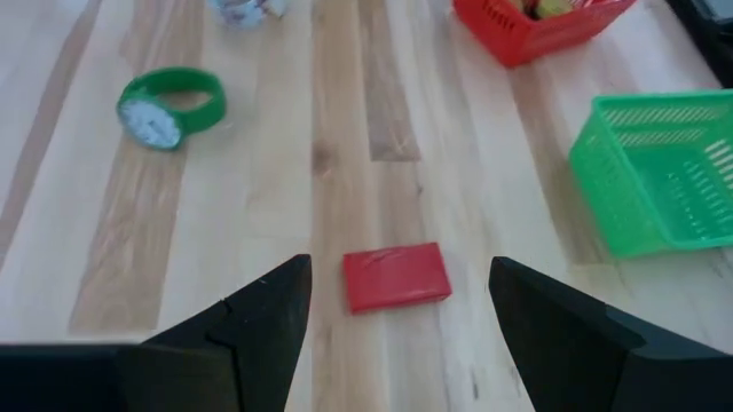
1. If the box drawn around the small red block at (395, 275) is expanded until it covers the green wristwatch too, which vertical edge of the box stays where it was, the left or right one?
right
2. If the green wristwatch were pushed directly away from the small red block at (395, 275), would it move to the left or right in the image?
left
